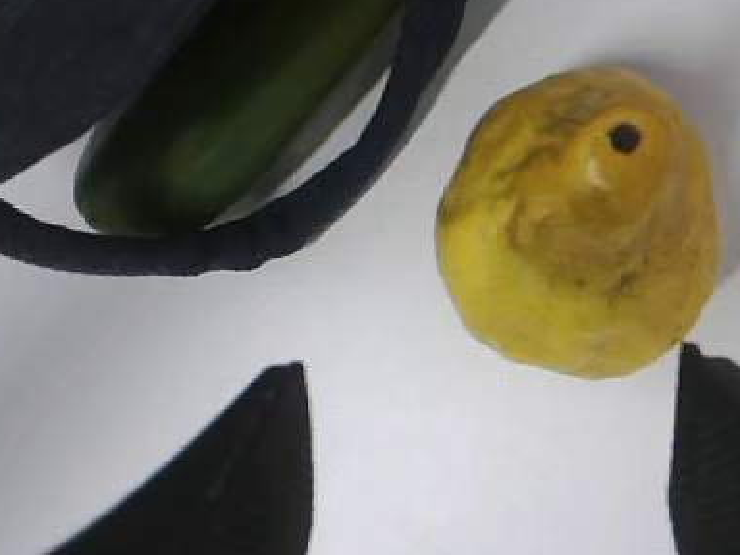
Euclidean distance, fingertips → the yellow pear? 85 mm
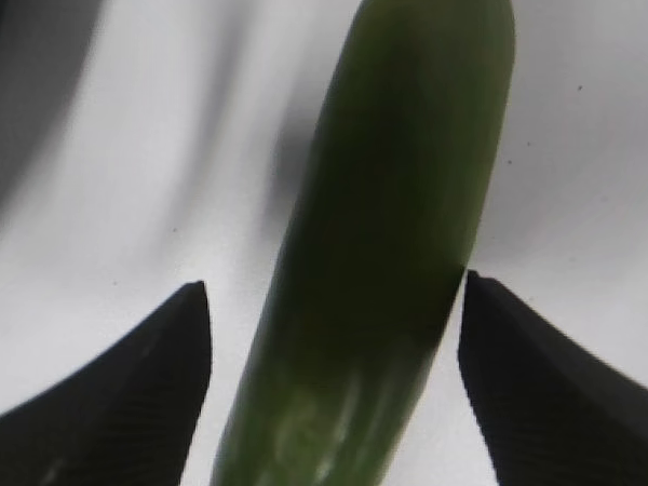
Euclidean distance, fingertips → the dark green cucumber seen at (380, 234)? 24 mm
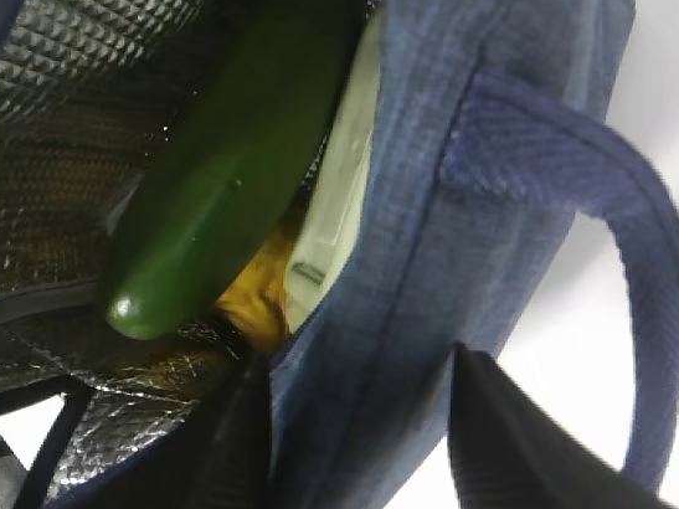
Euclidean distance, fingertips → the dark green cucumber? 90 mm
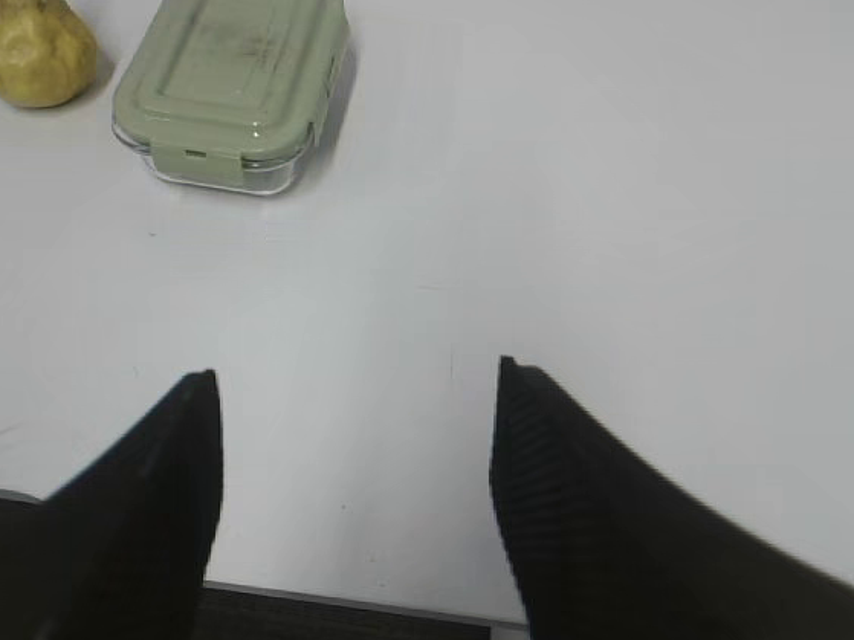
Euclidean distance, fingertips → the pear? 372 mm
